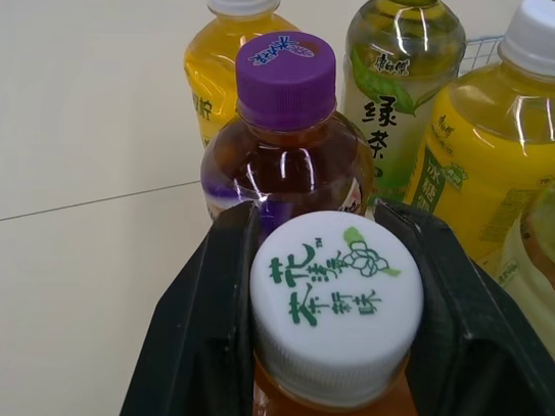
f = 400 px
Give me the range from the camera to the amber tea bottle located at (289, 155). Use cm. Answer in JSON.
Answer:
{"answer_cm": 12.5}
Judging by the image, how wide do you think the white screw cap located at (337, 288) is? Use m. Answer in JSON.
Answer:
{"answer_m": 0.029}
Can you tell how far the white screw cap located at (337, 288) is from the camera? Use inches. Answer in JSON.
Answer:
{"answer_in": 2.7}
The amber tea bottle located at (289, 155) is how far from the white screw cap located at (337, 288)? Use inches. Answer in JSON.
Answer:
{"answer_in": 2.5}
